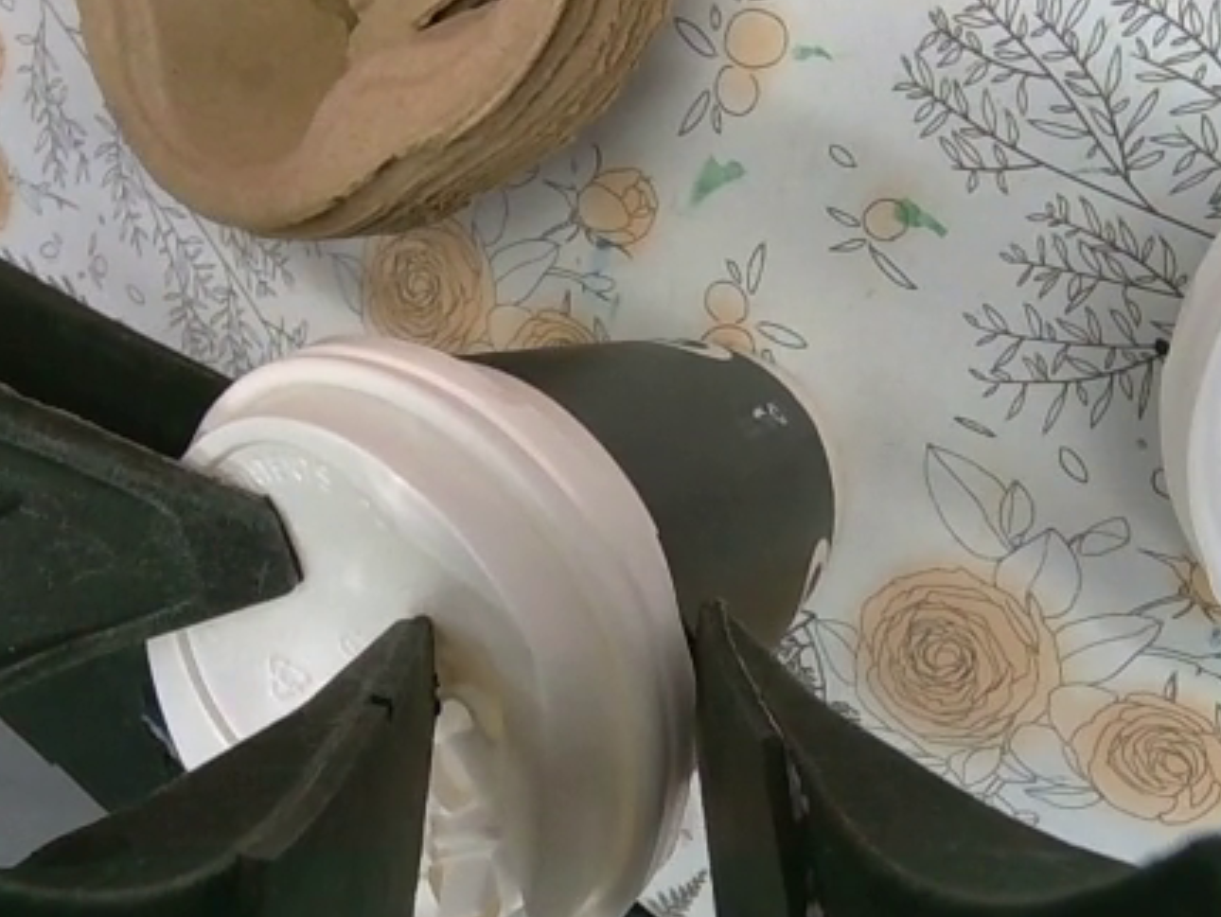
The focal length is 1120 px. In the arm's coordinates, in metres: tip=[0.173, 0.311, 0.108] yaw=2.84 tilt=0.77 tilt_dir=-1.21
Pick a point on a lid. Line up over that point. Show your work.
Lid: pixel (441, 495)
Going straight down, the gripper lands at: (567, 644)
Error right in the picture ≈ -0.010 m
Error up in the picture ≈ 0.022 m
Picture right, in the arm's axes = (cos(yaw), sin(yaw)) = (cos(2.84), sin(2.84)) = (-0.955, 0.297)
Picture up, in the arm's axes = (-sin(yaw), cos(yaw)) = (-0.297, -0.955)
Move = error right * picture right + error up * picture up = -0.010 * (-0.955, 0.297) + 0.022 * (-0.297, -0.955) = (0.003, -0.024) m
New position = tip + move = (0.173, 0.311) + (0.003, -0.024) = (0.176, 0.287) m
Length of the move = sqrt(0.003^2 + (-0.024)^2) = 0.024 m
Lined up before the move (within 0.02 m)? 0.024 >= 0.02, so no
